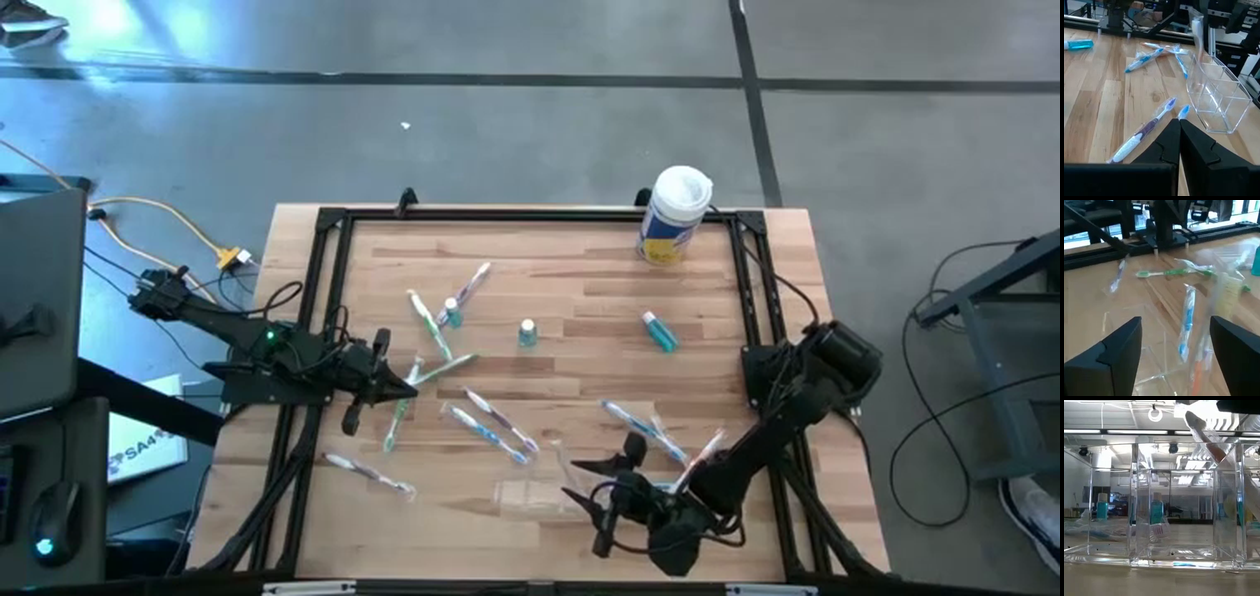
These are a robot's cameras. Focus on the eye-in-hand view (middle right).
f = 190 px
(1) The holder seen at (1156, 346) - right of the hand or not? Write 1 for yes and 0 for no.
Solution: 0
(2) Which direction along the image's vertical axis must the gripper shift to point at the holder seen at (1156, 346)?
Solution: Down
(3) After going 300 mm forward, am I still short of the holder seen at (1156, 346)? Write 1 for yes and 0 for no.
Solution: 0
